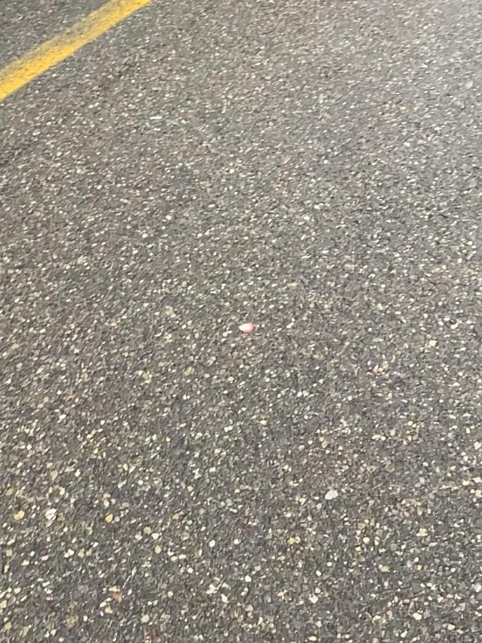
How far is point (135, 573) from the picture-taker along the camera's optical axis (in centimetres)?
176

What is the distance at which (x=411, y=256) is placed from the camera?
2497 mm

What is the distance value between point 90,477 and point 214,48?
6.68ft

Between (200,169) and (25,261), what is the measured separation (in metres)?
0.64

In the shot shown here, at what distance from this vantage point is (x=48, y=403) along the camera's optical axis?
81.9 inches

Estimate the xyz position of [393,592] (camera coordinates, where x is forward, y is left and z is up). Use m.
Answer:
(1.73, -0.26, -0.46)

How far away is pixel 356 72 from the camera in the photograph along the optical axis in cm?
334

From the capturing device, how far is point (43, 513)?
186 cm

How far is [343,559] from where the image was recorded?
1.78m

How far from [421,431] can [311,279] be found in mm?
545

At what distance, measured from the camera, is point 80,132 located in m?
3.01

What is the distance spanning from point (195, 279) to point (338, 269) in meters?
0.36

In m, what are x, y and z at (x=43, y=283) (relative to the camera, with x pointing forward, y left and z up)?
(2.40, 0.48, 0.09)

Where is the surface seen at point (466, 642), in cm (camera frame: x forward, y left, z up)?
(167, -37, -52)

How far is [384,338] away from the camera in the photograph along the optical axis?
88.7 inches

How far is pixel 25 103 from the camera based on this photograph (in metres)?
3.15
